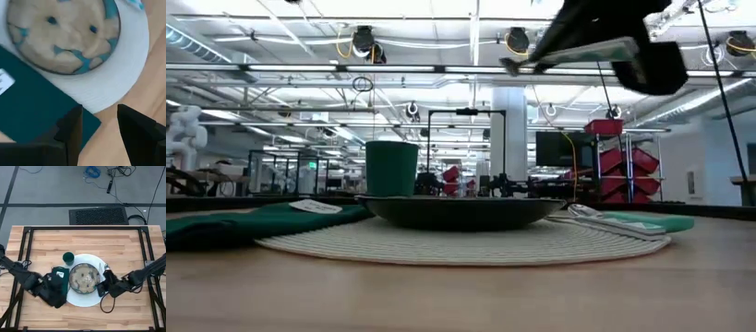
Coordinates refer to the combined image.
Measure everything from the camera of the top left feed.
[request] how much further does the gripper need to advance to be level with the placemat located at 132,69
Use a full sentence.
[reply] The forward offset of the placemat located at 132,69 from the gripper's fingertips along the gripper's pointing direction is 21.5 centimeters.
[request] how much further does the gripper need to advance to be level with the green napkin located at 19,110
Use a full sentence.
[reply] The forward offset of the green napkin located at 19,110 from the gripper's fingertips along the gripper's pointing direction is 13.3 centimeters.
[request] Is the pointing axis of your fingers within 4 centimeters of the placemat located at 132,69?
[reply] no
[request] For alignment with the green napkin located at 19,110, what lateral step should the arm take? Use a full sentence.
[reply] Laterally, the green napkin located at 19,110 lies away from the gripper tips by 12.9 centimeters to the left.
